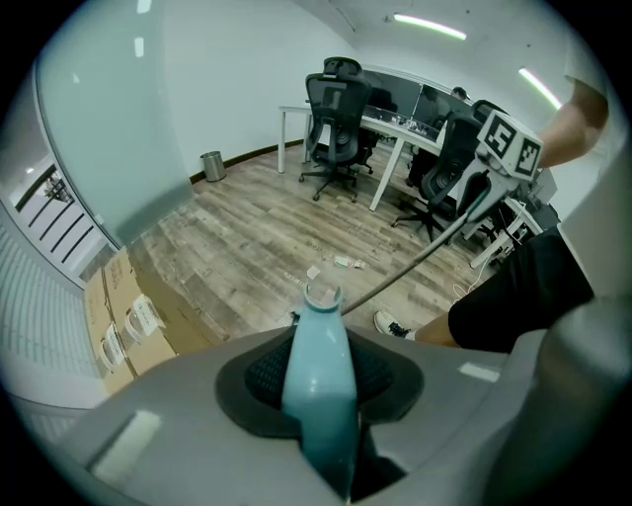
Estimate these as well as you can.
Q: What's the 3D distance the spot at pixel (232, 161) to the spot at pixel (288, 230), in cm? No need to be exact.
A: ~155 cm
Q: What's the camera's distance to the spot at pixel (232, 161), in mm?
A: ~1665 mm
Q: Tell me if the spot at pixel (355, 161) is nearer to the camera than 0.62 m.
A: no
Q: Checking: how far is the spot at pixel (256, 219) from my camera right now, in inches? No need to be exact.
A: ~43 in
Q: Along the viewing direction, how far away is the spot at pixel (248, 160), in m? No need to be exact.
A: ~1.85 m
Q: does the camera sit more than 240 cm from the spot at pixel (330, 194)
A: no
